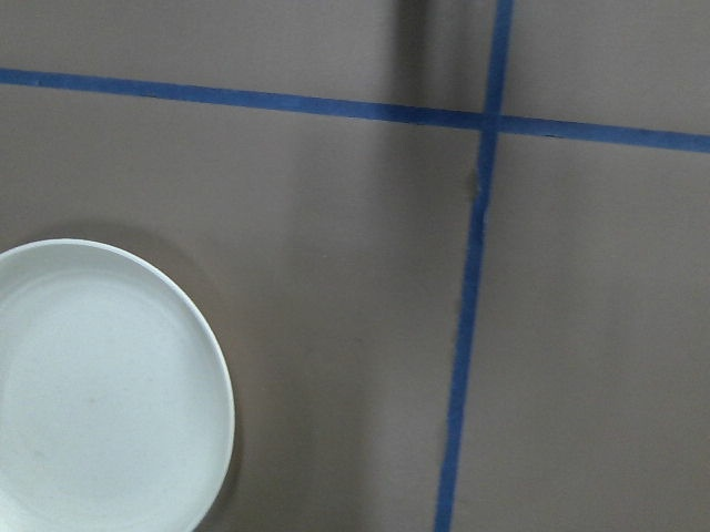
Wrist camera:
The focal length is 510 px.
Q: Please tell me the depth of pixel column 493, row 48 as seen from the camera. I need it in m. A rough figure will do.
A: 0.30
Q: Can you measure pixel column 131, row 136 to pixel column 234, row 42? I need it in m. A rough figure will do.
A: 0.09
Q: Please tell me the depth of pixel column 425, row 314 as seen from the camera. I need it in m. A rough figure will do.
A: 0.31
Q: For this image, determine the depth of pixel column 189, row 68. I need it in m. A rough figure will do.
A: 0.32
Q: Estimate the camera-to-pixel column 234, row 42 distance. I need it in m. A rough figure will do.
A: 0.32
